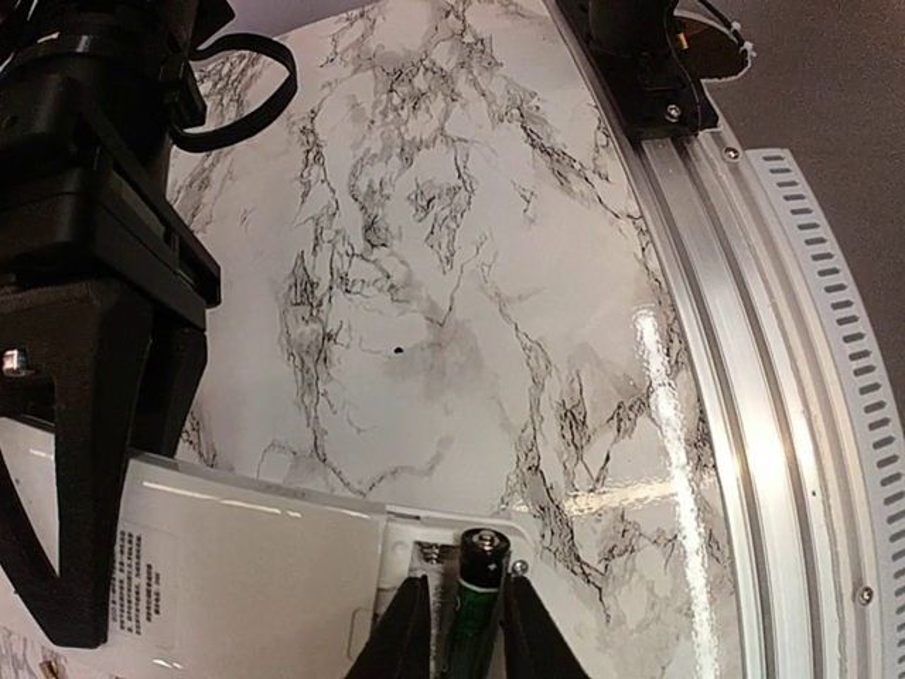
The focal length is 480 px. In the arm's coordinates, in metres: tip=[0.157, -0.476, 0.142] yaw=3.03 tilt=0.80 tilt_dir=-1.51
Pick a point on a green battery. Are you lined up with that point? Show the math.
Green battery: pixel (485, 548)
Where the gripper would land if lowered vertically: (466, 597)
Error right in the picture ≈ 0.006 m
Error up in the picture ≈ 0.011 m
Picture right, in the arm's axes = (cos(yaw), sin(yaw)) = (cos(3.03), sin(3.03)) = (-0.994, 0.111)
Picture up, in the arm's axes = (-sin(yaw), cos(yaw)) = (-0.111, -0.994)
Move = error right × picture right + error up × picture up = 0.006 × (-0.994, 0.111) + 0.011 × (-0.111, -0.994) = (-0.007, -0.010) m
Target = tip + move = (0.157, -0.476) + (-0.007, -0.010) = (0.150, -0.486) m
Distance to move = √((-0.007)² + (-0.010)²) = 0.012 m
Lined up (within 0.02 m)? 0.012 < 0.02, so yes
